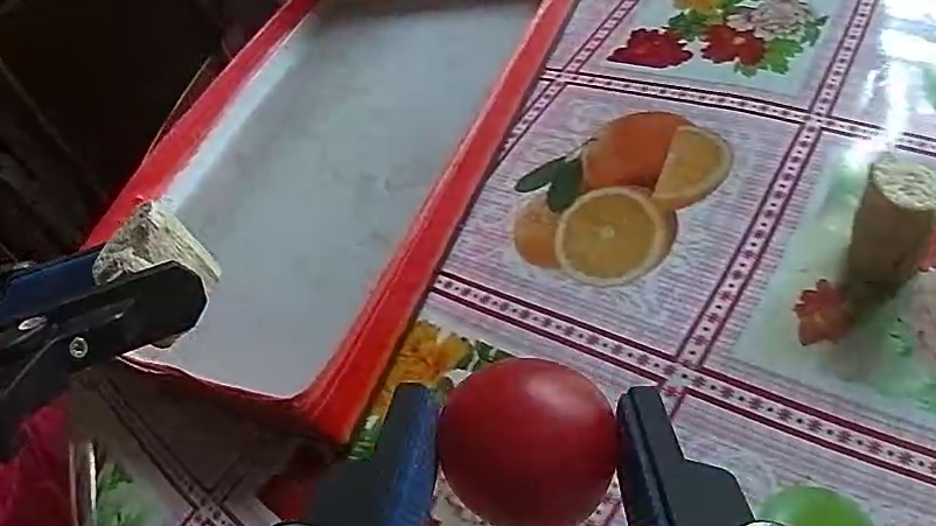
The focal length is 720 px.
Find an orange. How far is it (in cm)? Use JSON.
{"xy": [609, 240], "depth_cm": 26.1}
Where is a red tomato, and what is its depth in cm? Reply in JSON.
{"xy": [525, 435], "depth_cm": 11.3}
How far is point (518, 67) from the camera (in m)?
0.312
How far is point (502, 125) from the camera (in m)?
0.306
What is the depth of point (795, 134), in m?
0.266
